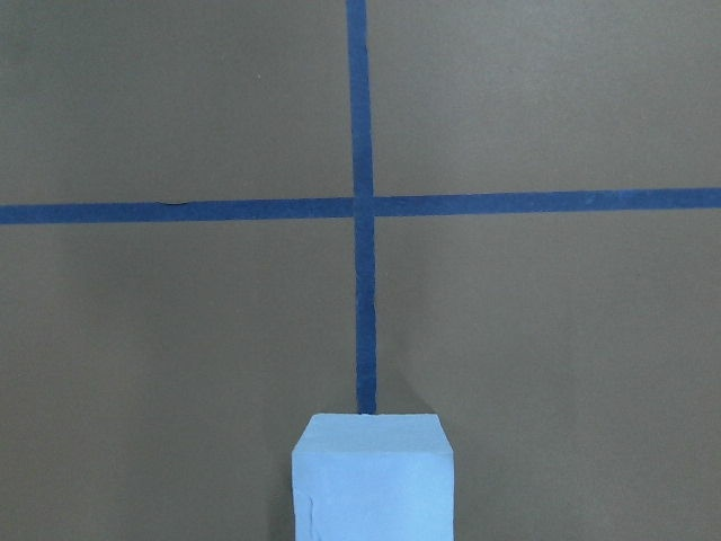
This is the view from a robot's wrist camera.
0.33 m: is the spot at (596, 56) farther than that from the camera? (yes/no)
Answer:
No
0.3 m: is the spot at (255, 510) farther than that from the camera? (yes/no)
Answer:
No
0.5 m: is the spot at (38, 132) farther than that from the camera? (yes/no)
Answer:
No
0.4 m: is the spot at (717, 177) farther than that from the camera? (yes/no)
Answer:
No
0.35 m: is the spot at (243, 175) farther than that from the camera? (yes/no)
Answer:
No
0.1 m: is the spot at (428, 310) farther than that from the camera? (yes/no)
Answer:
Yes
